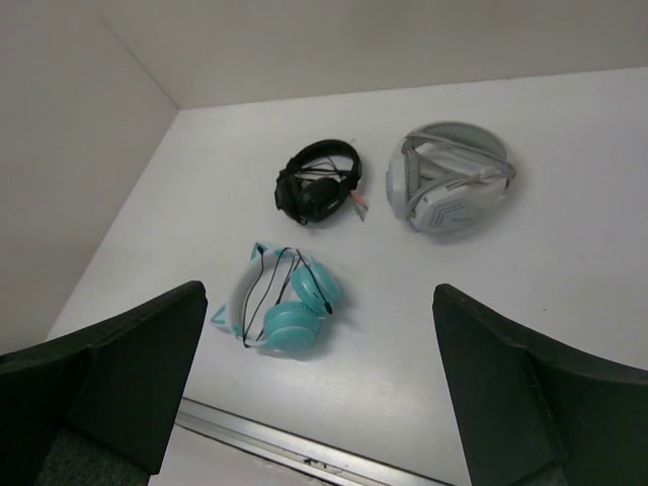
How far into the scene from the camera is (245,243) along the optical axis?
0.775m

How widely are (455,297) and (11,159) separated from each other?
939mm

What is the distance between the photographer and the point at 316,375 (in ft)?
1.946

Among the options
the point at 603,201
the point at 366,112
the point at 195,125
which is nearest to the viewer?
the point at 603,201

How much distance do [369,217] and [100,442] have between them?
2.091 ft

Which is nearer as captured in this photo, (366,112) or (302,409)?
(302,409)

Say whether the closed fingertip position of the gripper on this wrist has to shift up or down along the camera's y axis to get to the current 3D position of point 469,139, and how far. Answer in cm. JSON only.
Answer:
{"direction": "up", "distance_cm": 18.6}

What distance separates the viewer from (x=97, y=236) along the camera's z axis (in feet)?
3.061

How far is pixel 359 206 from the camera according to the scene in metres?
0.720

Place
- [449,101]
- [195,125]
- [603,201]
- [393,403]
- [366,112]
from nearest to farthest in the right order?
1. [393,403]
2. [603,201]
3. [449,101]
4. [366,112]
5. [195,125]

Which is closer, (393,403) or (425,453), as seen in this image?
(425,453)

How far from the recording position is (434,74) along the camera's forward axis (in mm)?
790

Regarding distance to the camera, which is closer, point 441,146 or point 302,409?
point 302,409

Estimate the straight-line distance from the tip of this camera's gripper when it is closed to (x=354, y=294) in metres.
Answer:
0.496

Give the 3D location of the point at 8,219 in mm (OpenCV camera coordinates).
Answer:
(-633, -41, 767)

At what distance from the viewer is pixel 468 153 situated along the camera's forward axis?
0.636 meters

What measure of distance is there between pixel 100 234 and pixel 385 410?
784 mm

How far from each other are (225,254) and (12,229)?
1.393 feet

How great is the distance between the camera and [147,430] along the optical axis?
0.342 feet

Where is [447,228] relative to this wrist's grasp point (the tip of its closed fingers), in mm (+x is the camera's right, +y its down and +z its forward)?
(177, -37, 447)

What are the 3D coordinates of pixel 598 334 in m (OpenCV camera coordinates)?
(0.334, 0.119, 0.493)

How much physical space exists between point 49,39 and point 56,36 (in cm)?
1.8

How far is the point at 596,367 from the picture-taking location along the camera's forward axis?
7.5 centimetres

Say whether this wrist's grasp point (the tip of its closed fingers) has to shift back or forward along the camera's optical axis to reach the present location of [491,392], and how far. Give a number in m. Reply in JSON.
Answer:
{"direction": "back", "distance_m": 0.054}

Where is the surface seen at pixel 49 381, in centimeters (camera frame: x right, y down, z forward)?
(-4.9, 2.5, 6.8)

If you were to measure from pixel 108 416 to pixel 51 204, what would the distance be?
935mm

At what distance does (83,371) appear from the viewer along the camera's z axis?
78 mm
